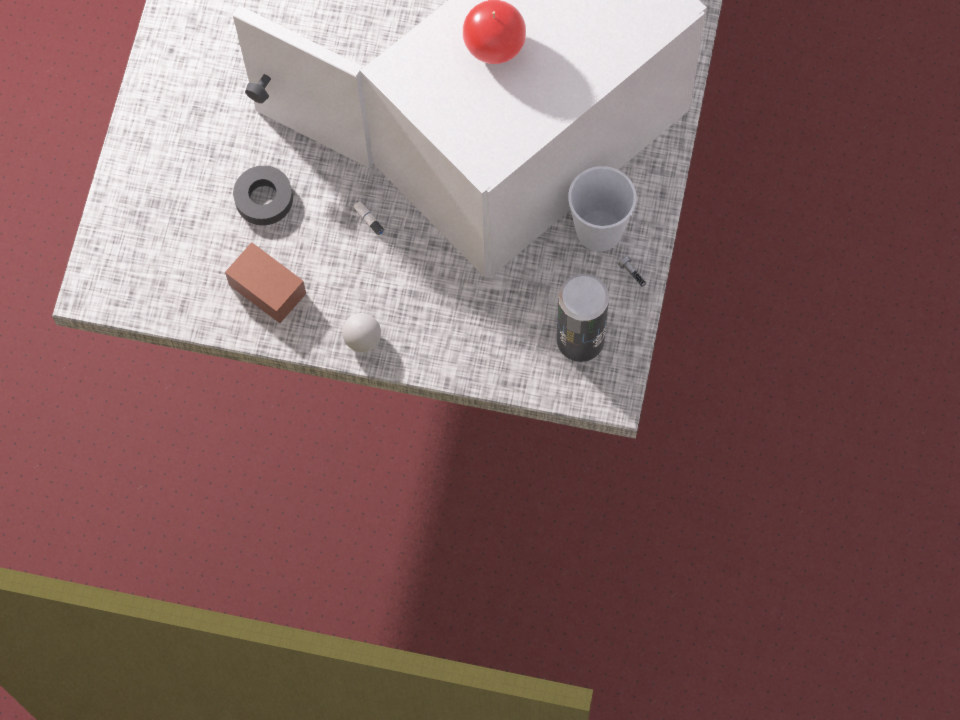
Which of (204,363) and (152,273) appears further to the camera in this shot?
(204,363)

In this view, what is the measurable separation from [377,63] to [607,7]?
25.1 cm

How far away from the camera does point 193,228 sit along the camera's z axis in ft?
8.24

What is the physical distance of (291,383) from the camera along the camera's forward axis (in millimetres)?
3158

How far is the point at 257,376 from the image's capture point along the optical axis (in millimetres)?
3163

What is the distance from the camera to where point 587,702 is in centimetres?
201.9

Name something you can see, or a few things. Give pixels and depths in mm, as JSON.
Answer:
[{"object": "bolt", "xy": [631, 270], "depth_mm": 2473}]

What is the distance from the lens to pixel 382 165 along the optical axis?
2.51 metres

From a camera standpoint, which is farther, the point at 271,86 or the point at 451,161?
the point at 271,86

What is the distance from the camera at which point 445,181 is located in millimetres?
2349

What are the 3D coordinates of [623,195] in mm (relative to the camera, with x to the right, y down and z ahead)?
(159, -182, 2454)

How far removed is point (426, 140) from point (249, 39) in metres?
0.24

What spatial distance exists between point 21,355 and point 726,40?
3.752 ft

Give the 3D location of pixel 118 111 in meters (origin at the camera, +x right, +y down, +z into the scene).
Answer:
(-0.418, -0.287, 2.564)

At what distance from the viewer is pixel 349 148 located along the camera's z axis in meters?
2.51

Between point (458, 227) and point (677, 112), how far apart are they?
30.0 cm

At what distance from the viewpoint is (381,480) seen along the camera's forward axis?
3.11 metres
